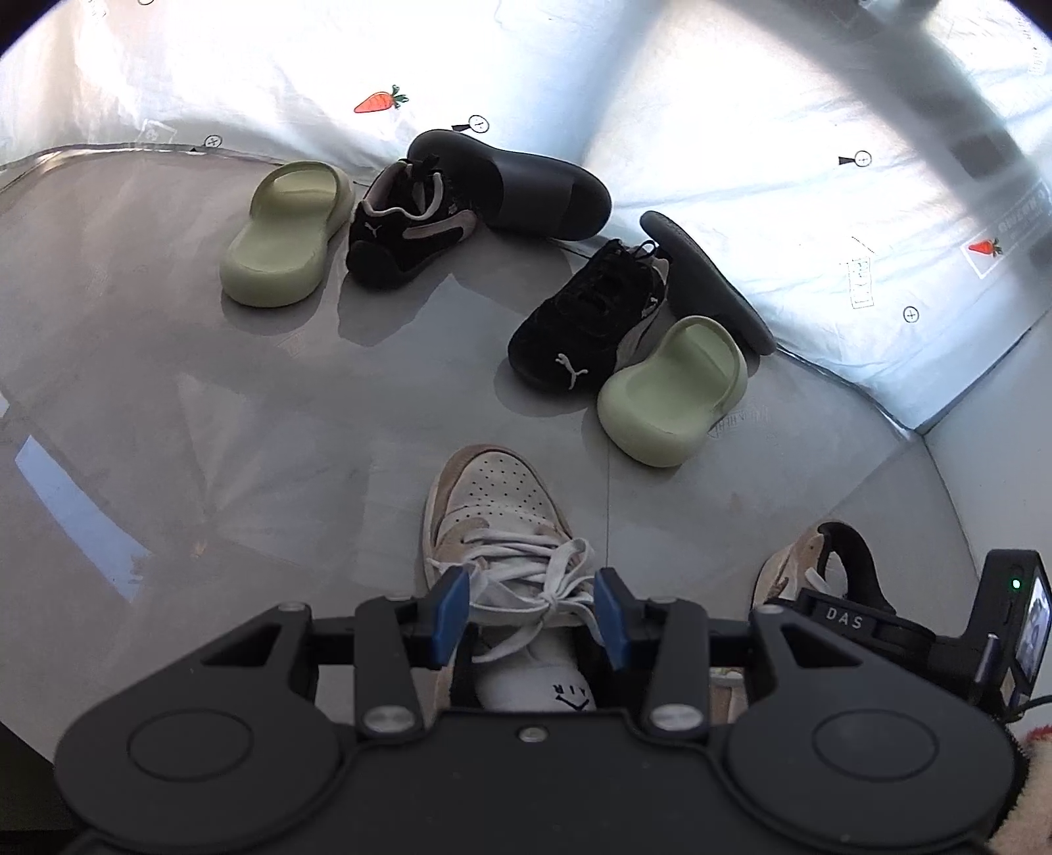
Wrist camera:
From the viewpoint of someone looking back toward the camera, is the pale green slide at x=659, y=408 right of the tan sneaker at x=491, y=517?
=> no
Viewing this image upside down (turned, not mirrored), which side of the pale green slide is the tan sneaker at x=491, y=517 on, left or right?
=> right
Scanning this photo from top to bottom, which of the tan sneaker at x=491, y=517 or the black sneaker at x=586, y=331 do you reach last?
=> the tan sneaker
When a scanner sweeps this picture from top to bottom, does it reach the black sneaker at x=586, y=331 earlier than the tan sneaker at x=491, y=517?
=> yes
To focus on the pale green slide instead of the tan sneaker at x=491, y=517, should a photographer set the lens farther or nearer?
=> farther
